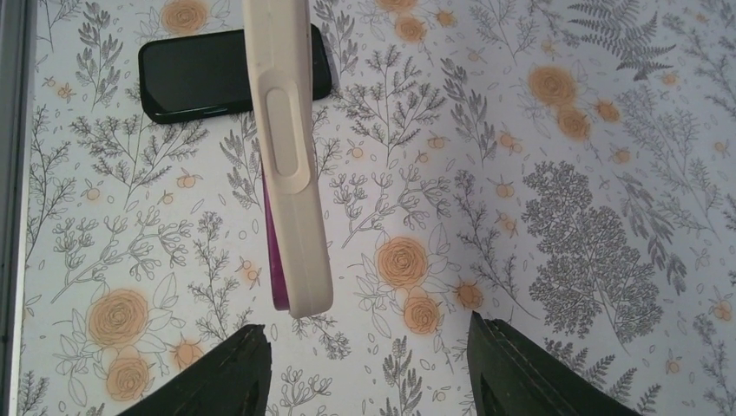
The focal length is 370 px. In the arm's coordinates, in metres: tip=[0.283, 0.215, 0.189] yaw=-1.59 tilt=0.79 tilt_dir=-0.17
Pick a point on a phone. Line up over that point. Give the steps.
Phone: pixel (193, 67)
Where the gripper would land: (344, 341)
Offset right in the picture ~ -0.131 m
Offset up in the picture ~ 0.213 m
Picture right, in the arm's axes = (cos(yaw), sin(yaw)) = (cos(-1.59), sin(-1.59)) = (-0.019, -1.000)
Picture up, in the arm's axes = (-sin(yaw), cos(yaw)) = (1.000, -0.019)
Move = offset right * picture right + offset up * picture up = -0.131 * (-0.019, -1.000) + 0.213 * (1.000, -0.019) = (0.215, 0.127) m
Goal = tip + move = (0.283, 0.215) + (0.215, 0.127) = (0.498, 0.342) m
Distance to move = sqrt(0.215**2 + 0.127**2) = 0.250 m
Lined up before the move (within 0.02 m)? 0.250 >= 0.02, so no
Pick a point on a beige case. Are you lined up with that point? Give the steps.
Beige case: pixel (277, 17)
Where the gripper would land: (344, 341)
Offset right in the picture ~ -0.026 m
Offset up in the picture ~ 0.064 m
Picture right, in the arm's axes = (cos(yaw), sin(yaw)) = (cos(-1.59), sin(-1.59)) = (-0.019, -1.000)
Picture up, in the arm's axes = (-sin(yaw), cos(yaw)) = (1.000, -0.019)
Move = offset right * picture right + offset up * picture up = -0.026 * (-0.019, -1.000) + 0.064 * (1.000, -0.019) = (0.064, 0.025) m
Goal = tip + move = (0.283, 0.215) + (0.064, 0.025) = (0.347, 0.240) m
Distance to move = sqrt(0.064**2 + 0.025**2) = 0.069 m
Lined up (within 0.02 m)? 0.069 >= 0.02, so no
